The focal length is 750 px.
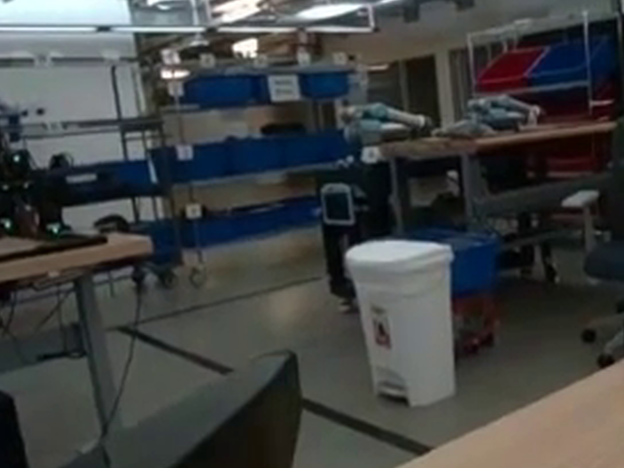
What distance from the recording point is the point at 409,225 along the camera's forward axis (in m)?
4.04

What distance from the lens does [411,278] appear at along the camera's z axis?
289.9 cm

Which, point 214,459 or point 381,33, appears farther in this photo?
point 381,33

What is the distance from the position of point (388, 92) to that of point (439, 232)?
2323 millimetres

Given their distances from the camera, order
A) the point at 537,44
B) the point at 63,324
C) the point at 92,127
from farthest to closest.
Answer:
the point at 92,127 > the point at 537,44 > the point at 63,324

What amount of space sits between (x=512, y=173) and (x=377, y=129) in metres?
0.82

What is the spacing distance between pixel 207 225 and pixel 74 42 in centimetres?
157.5

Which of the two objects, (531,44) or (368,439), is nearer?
(368,439)

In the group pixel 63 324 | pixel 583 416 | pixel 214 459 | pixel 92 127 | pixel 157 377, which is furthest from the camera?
pixel 92 127

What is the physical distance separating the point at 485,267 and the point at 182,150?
2.88 meters

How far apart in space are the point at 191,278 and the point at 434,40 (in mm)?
2587

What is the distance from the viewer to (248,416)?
0.290ft

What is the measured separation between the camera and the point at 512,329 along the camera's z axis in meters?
3.70

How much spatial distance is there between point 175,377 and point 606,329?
83.00 inches

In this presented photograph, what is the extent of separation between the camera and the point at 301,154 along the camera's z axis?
18.748ft

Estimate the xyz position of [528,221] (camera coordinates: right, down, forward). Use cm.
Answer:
(123.9, -7.6, 412.2)

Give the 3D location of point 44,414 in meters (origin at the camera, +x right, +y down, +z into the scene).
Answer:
(-1.085, 0.756, 3.367)

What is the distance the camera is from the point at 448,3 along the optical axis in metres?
5.62

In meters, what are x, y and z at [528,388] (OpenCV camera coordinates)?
(0.879, 0.633, 2.911)

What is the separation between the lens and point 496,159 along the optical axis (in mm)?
4003

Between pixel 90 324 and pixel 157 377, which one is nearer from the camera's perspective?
pixel 90 324

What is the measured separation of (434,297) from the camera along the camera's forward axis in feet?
9.66

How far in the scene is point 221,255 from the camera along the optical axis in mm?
6524
